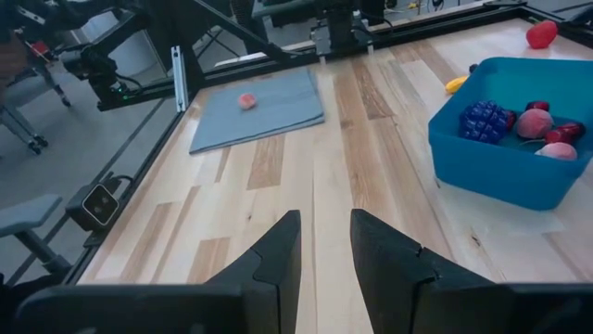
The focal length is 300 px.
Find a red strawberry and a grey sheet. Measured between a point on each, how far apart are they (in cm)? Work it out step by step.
Red strawberry: pixel (542, 32), depth ≈ 49.2 cm
Grey sheet: pixel (289, 109), depth ≈ 53.3 cm
Difference across the image ≈ 43.8 cm
Depth difference = 53.3 − 49.2 = 4.1 cm
Total distance = √(difference across the image² + depth difference²) = √(43.8² + 4.1²) = 44.0 cm
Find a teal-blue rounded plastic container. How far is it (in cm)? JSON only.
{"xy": [498, 171], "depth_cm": 27.0}
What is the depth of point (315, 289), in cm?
26.7
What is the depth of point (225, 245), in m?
0.330
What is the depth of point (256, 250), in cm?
7.3
